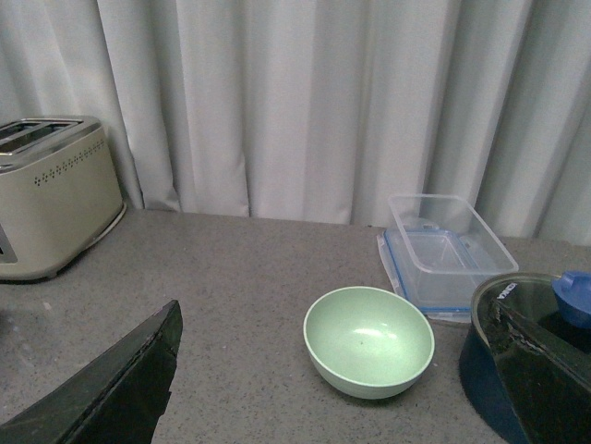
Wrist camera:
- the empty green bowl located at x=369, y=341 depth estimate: 17.0 inches
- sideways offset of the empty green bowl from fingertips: right 3.1 inches
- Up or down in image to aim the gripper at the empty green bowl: down
